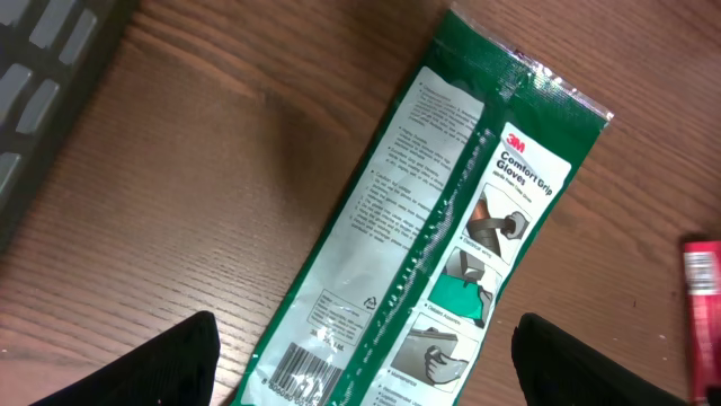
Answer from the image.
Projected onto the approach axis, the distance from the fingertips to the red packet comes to 6.9 inches.
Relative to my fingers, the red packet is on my right.
